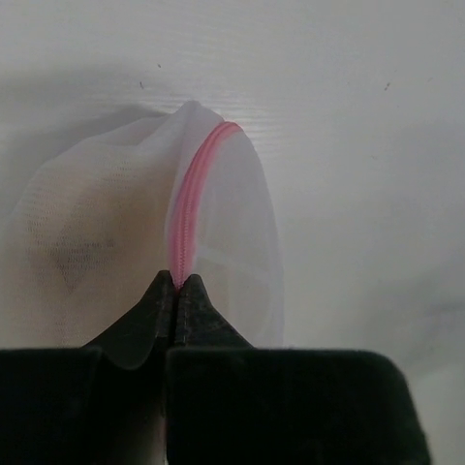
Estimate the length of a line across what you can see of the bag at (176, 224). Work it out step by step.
Real size: about 16.5 cm
Edge pixels: (7, 225), (274, 224)
Size in pixels = sqrt((274 - 7)^2 + (225 - 224)^2) = 267 px
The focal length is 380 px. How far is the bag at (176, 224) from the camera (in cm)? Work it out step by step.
Depth = focal length * real size / size in pixels = 380 * 16.5 / 267 = 23.5 cm
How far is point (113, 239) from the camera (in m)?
0.23
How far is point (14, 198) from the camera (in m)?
0.19
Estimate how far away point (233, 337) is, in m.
0.08
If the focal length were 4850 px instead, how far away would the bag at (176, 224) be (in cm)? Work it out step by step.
Depth = focal length * real size / size in pixels = 4850 * 16.5 / 267 = 299.7 cm
